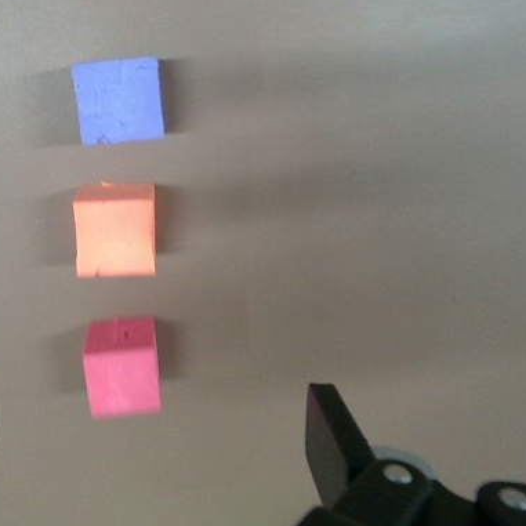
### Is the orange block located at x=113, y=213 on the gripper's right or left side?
left

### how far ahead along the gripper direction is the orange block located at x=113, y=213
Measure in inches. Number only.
10.1

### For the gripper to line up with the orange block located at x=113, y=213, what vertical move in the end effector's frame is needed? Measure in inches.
1.5 up

